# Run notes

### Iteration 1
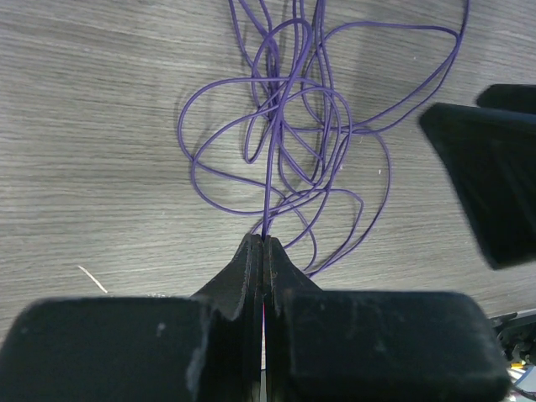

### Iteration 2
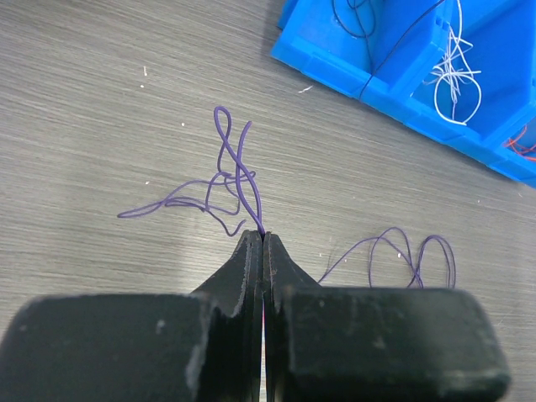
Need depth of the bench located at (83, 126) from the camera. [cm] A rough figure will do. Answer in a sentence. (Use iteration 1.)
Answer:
It's about 16 cm away.
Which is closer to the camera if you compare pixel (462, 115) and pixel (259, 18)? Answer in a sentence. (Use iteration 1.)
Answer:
It's pixel (462, 115).
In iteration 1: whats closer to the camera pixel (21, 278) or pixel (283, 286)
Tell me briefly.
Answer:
pixel (283, 286)
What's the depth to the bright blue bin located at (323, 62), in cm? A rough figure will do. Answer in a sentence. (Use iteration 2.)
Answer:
That's 36 cm.
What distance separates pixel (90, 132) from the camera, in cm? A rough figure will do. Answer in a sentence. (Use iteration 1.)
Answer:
The camera is 16 cm from pixel (90, 132).
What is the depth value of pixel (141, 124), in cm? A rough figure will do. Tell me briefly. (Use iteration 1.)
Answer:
17 cm from the camera.
